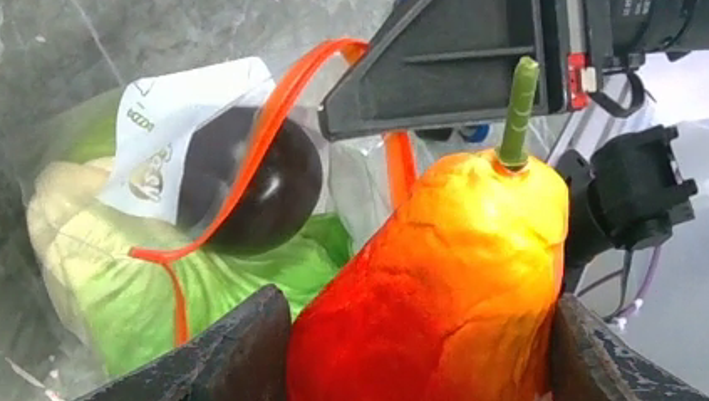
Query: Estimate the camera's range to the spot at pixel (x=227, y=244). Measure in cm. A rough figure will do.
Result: Somewhere near 31 centimeters.
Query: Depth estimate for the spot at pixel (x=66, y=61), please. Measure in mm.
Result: Looks like 495 millimeters.
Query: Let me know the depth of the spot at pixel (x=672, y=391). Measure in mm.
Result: Around 86 millimeters.
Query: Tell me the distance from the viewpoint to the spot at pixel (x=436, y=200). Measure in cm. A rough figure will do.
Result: It's about 13 centimeters away.
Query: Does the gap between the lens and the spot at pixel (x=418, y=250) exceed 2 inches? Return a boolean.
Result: true
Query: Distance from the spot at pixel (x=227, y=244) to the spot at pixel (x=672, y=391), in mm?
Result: Roughly 242 millimeters in a straight line.
